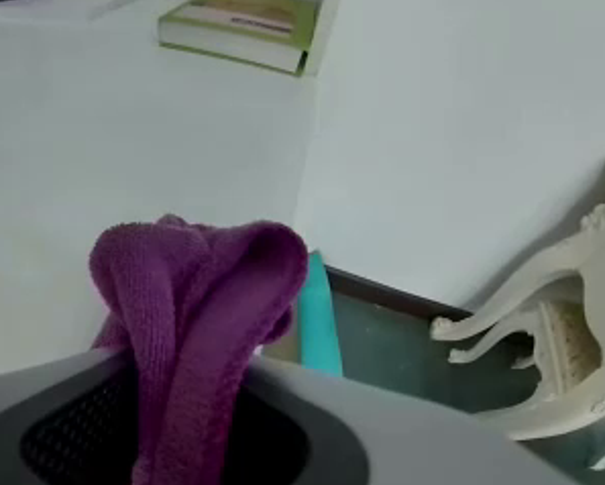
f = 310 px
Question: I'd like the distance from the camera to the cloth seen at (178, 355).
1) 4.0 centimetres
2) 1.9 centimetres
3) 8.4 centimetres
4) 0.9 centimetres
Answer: 3) 8.4 centimetres

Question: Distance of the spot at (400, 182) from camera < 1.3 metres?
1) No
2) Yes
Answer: 2) Yes

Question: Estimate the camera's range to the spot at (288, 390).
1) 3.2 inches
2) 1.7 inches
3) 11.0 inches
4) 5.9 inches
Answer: 1) 3.2 inches

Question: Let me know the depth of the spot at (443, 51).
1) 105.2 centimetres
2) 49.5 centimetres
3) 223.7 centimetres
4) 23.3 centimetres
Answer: 2) 49.5 centimetres

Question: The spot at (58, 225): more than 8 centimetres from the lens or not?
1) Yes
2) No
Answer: 1) Yes

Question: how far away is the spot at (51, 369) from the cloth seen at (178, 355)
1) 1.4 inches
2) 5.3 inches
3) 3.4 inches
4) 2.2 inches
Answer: 1) 1.4 inches

